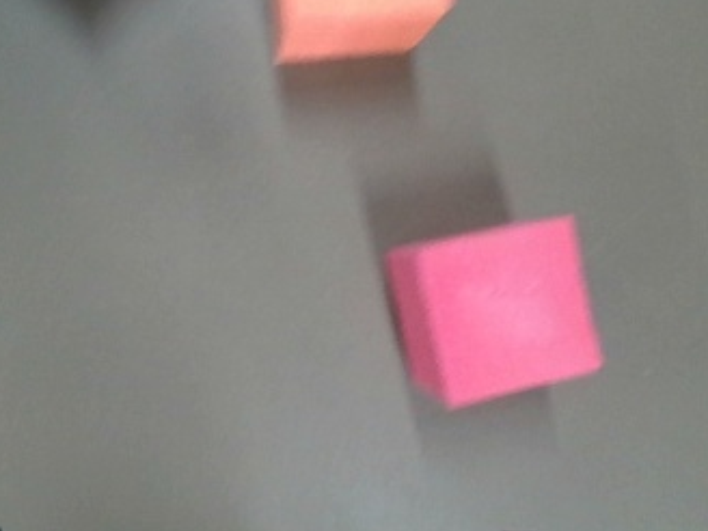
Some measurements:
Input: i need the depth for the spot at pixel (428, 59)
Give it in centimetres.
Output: 37.4cm, roughly.
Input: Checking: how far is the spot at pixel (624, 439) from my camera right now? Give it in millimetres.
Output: Approximately 390mm.
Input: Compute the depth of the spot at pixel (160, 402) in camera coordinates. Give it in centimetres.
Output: It's 35.6cm away.
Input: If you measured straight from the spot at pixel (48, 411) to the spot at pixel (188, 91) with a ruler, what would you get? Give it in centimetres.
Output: Roughly 14.9cm in a straight line.
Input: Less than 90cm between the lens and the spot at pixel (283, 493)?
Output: yes
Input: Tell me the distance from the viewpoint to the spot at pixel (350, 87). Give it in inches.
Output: Estimated at 14.5in.
